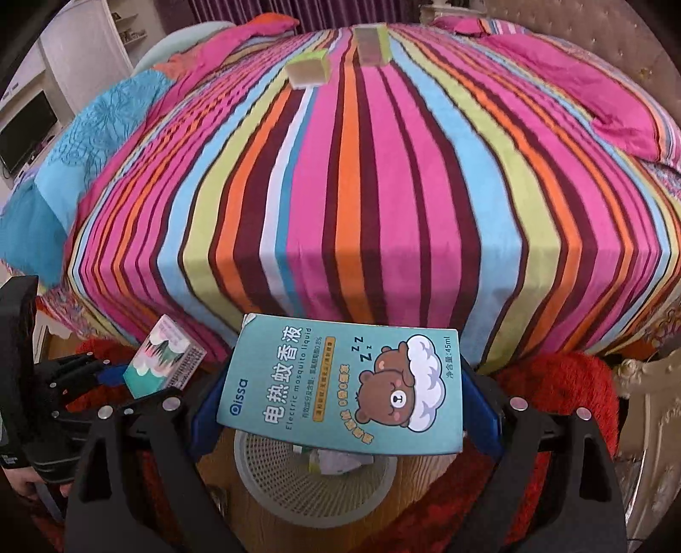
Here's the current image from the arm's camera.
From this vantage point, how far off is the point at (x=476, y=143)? 18.8 cm
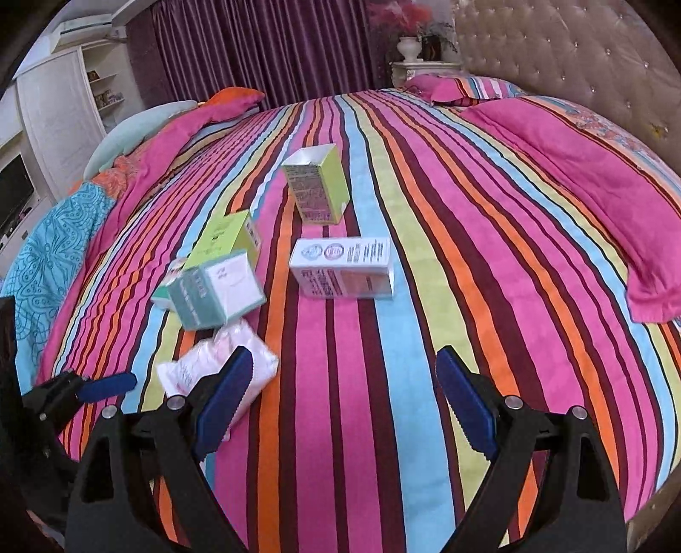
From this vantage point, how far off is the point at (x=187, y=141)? 64.2 cm
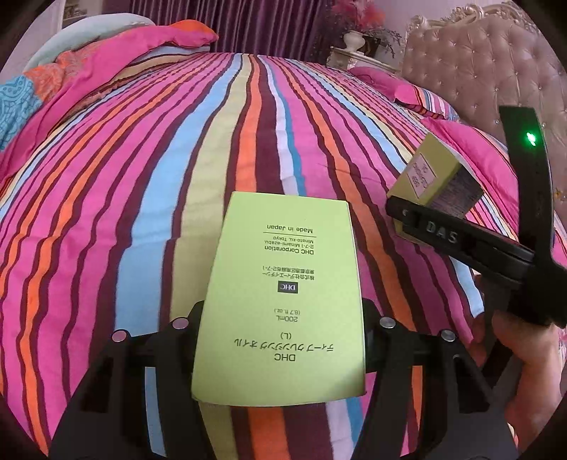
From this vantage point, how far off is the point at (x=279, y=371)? 6.0 cm
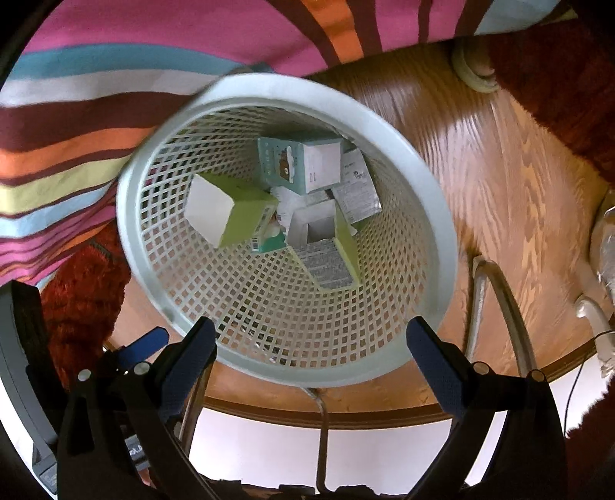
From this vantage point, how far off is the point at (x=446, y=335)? 51.3 cm
